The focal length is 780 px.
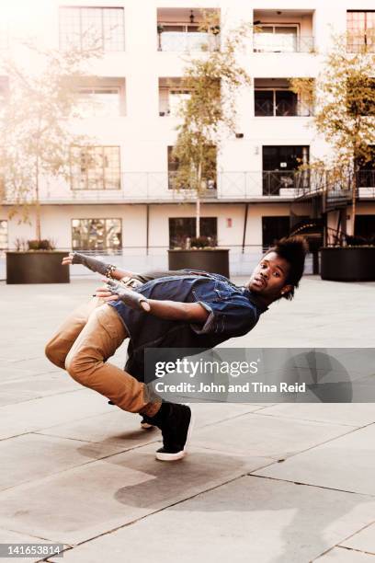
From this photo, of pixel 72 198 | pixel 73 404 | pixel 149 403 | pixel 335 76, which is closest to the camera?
pixel 149 403

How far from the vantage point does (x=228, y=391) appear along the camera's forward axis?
5480 millimetres

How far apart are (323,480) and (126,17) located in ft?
107

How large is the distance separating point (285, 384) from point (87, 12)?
3094cm

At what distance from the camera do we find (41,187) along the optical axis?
109 feet

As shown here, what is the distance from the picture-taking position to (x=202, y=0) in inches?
1325

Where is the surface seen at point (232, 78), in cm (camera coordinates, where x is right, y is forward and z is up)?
(140, 2388, 622)

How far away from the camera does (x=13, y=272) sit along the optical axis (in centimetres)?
2216

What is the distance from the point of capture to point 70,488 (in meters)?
3.43

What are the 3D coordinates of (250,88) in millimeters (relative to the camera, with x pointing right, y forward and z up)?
(2749, 33969, 8408)

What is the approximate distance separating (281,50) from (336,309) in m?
25.0

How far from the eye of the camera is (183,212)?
34.7m

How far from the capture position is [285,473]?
11.9 feet

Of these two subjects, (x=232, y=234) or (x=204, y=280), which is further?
(x=232, y=234)

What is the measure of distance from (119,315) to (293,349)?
4.04 m

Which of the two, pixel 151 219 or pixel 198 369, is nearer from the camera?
pixel 198 369

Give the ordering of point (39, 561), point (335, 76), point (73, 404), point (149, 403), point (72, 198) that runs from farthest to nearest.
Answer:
point (72, 198)
point (335, 76)
point (73, 404)
point (149, 403)
point (39, 561)

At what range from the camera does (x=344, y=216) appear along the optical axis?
87.7ft

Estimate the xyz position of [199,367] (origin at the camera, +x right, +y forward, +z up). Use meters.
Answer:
(0.07, 4.41, -0.49)

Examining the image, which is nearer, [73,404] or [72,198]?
[73,404]

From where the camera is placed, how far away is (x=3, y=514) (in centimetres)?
309

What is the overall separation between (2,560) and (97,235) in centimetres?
3239

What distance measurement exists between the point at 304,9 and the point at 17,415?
107ft
